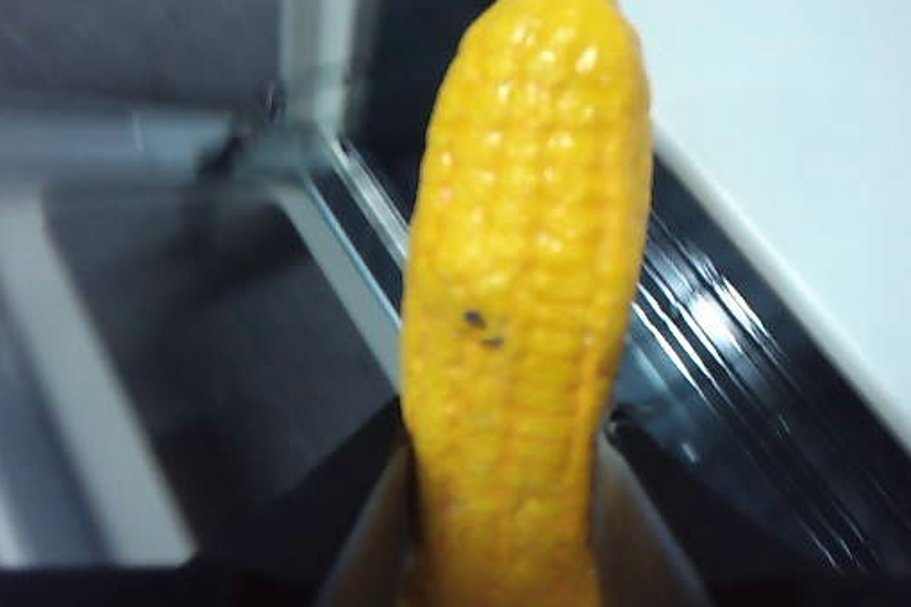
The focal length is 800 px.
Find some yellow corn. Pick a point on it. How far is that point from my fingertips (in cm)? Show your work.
Where the fingertips would meet: at (502, 418), depth ≈ 13.4 cm
Yellow corn: at (527, 229), depth ≈ 10.2 cm
Ahead = object depth - fingertip depth = 10.2 - 13.4 = -3.2 cm
Right of the fingertips ≈ 0.3 cm
Down from the fingertips ≈ -3.0 cm
Straight-line distance = sqrt(ahead^2 + right^2 + down^2) = sqrt((-3.2)^2 + 0.3^2 + (-3.0)^2) = 4.4 cm
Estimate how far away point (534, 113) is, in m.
0.100
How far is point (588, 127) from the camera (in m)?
0.101
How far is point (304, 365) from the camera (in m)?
0.334
